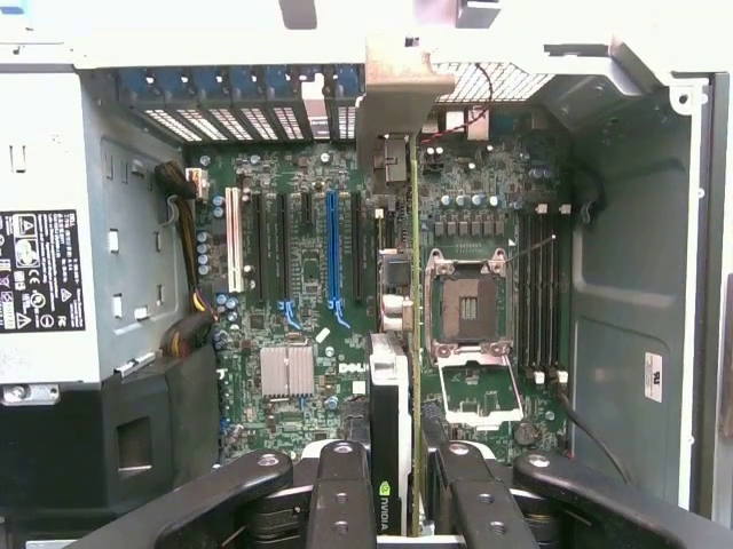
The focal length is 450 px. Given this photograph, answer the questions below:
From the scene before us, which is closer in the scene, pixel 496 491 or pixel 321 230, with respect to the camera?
pixel 496 491

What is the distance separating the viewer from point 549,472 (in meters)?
0.096

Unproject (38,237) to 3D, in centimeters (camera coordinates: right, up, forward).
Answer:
(-17.2, 2.3, 23.4)

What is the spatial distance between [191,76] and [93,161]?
0.073 m

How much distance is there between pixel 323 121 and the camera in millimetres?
319

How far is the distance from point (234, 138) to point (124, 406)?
0.216m

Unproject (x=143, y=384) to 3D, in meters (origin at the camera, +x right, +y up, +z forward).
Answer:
(-0.128, -0.061, 0.259)

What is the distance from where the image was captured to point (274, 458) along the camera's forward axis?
0.102 meters

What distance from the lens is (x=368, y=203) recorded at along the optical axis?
0.383m

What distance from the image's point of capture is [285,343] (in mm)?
389

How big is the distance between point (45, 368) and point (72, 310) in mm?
35

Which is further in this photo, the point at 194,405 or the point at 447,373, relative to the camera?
the point at 447,373

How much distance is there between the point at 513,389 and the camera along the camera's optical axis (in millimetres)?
398

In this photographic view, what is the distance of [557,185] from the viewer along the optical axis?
1.272 feet

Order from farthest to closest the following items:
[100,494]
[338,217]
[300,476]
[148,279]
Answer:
[338,217] → [148,279] → [100,494] → [300,476]

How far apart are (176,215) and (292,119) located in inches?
4.53

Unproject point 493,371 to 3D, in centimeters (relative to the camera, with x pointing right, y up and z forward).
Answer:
(11.3, -8.0, 39.8)

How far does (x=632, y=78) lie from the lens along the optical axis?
0.249 metres

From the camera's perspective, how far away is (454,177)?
1.262 feet

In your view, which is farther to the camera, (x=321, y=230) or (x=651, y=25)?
(x=321, y=230)

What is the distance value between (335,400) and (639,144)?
0.983ft

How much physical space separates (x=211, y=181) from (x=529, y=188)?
0.271m

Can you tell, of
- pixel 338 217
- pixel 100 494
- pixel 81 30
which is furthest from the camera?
pixel 338 217
